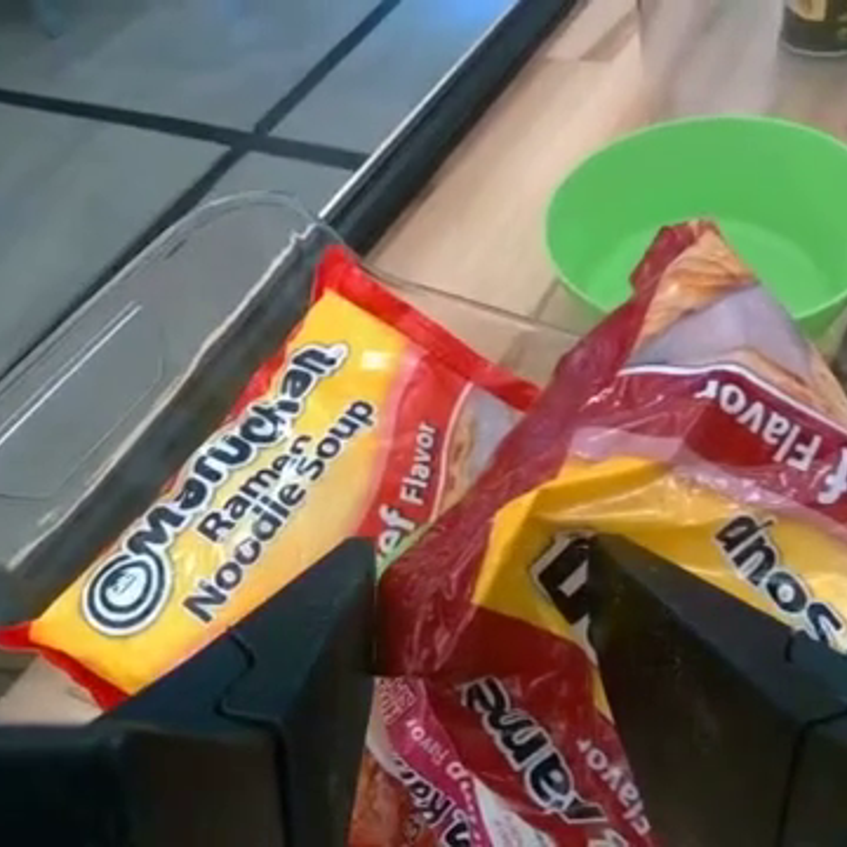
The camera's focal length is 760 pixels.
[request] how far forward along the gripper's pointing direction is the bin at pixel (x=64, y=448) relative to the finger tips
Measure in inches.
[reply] 4.8 in
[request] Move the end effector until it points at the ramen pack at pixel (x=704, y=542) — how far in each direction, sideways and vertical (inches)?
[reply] 1.1 in right and 0.2 in up
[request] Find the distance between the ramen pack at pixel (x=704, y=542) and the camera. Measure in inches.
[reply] 4.1 in
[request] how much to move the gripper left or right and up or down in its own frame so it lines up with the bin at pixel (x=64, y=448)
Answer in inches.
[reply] 4.8 in left and 1.2 in down
